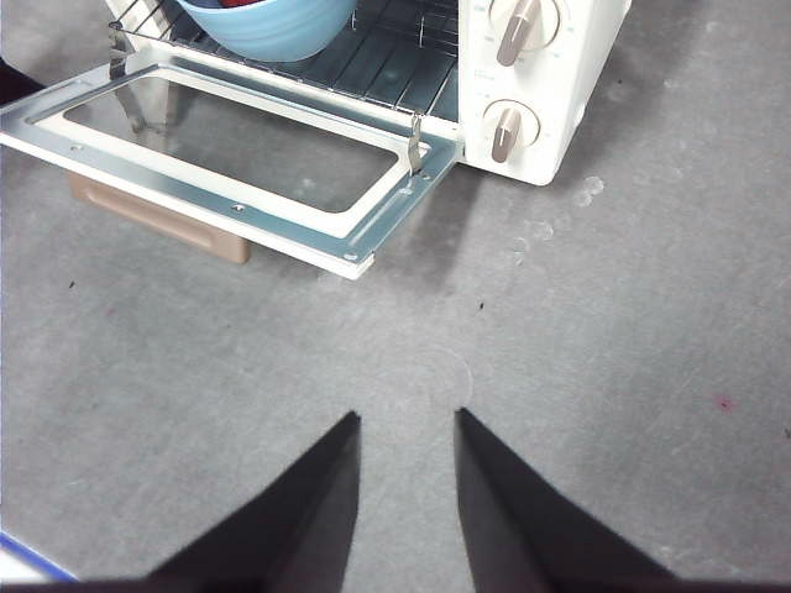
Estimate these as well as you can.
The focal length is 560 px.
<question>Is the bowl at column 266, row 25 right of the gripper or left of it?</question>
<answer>left</answer>
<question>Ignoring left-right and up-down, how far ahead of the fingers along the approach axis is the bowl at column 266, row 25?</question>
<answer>0.264 meters</answer>
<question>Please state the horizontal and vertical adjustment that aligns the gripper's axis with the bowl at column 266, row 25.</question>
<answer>left: 0.083 meters and up: 0.101 meters</answer>
